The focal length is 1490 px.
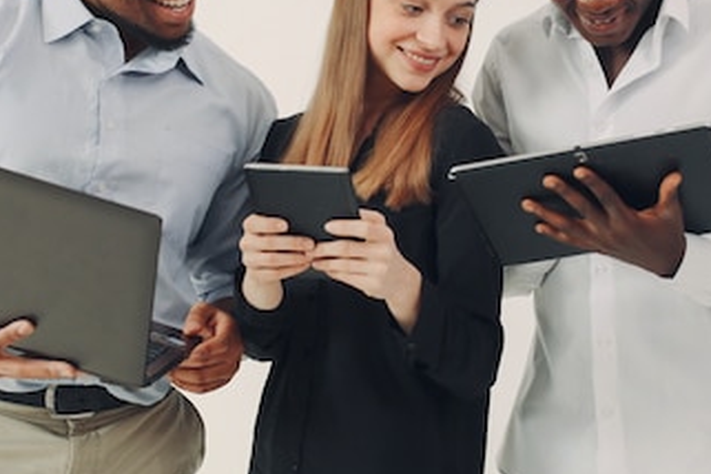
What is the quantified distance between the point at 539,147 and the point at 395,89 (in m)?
0.26

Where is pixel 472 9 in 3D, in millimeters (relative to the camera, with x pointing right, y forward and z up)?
(170, 2152, 329)

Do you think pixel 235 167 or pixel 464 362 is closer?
pixel 464 362

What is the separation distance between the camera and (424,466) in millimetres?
2073

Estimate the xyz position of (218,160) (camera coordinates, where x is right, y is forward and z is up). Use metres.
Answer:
(-0.22, 2.37, 0.12)

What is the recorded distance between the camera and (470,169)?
194 cm

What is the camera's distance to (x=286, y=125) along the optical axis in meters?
2.28

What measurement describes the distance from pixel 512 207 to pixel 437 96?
9.6 inches

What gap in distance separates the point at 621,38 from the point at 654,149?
0.34 metres

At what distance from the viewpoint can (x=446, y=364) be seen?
1.99 metres

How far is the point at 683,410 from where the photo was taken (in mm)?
2197

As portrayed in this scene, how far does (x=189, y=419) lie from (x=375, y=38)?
2.44 feet

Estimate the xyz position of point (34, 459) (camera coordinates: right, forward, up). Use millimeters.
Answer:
(-489, 2282, -338)

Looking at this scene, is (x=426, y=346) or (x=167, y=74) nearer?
(x=426, y=346)

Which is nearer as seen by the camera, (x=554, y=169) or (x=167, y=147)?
(x=554, y=169)

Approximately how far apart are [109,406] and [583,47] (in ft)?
3.01

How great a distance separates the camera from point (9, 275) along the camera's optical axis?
6.62 ft

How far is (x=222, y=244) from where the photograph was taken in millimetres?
2435

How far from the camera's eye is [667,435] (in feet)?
7.20

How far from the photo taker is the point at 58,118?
7.45 feet

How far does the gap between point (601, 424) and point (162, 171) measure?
30.3 inches
